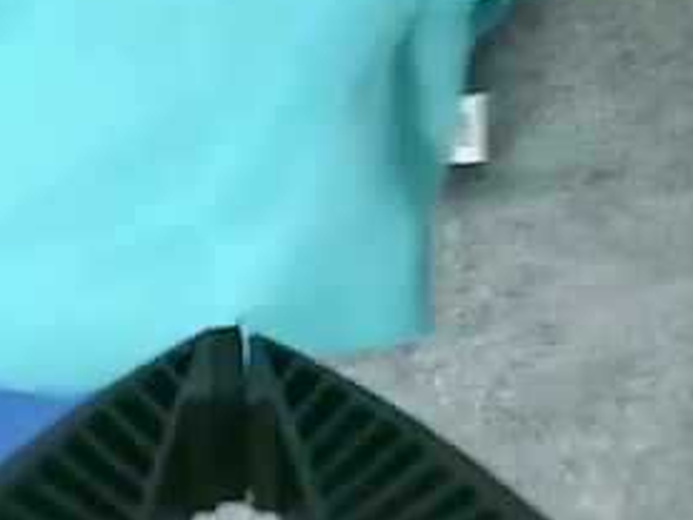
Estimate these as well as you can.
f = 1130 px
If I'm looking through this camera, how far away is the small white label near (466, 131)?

Close to 20.5 cm.

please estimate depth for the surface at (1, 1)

The depth is 17.6 cm.

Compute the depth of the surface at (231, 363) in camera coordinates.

About 12.9 cm from the camera.

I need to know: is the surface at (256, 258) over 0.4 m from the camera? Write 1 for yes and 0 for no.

0

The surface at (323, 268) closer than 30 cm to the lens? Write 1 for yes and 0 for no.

1

